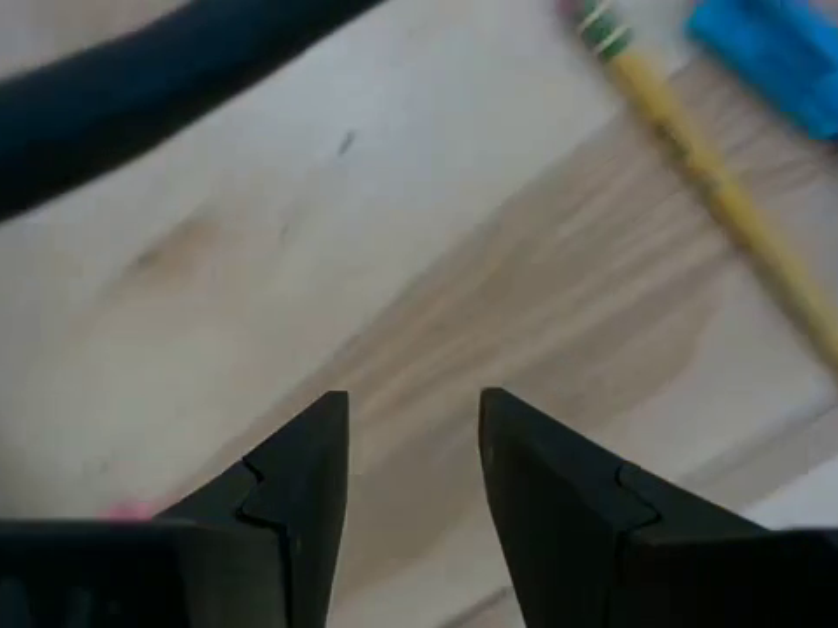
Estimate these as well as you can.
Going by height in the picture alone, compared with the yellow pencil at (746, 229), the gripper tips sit lower.
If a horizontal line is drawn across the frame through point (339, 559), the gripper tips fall above it.
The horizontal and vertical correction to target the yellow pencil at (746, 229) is 9 cm right and 3 cm up.
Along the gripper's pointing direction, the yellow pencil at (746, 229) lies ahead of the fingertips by 5 cm.
